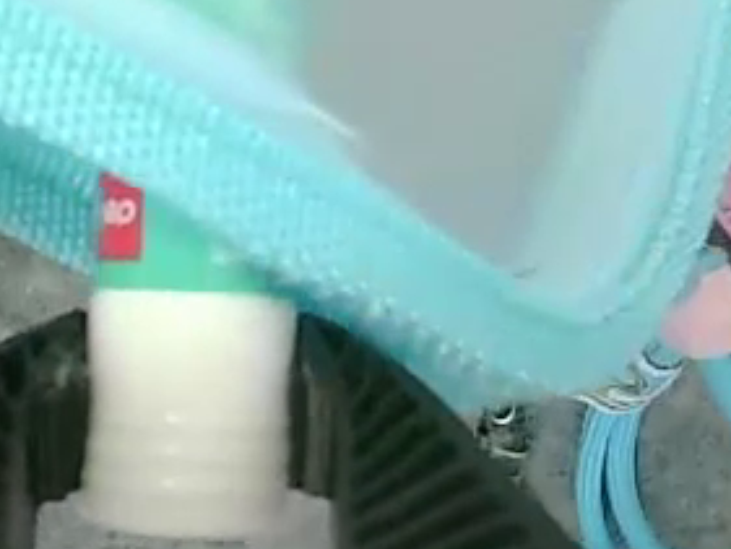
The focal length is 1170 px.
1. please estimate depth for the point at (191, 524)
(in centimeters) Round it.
approx. 12 cm
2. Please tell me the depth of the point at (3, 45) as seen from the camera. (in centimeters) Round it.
approx. 12 cm
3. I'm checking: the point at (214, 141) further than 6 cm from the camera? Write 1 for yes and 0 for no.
1
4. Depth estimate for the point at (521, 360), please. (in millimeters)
approx. 143 mm
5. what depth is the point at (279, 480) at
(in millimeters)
approx. 125 mm
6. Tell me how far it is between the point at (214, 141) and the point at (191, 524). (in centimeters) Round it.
approx. 4 cm
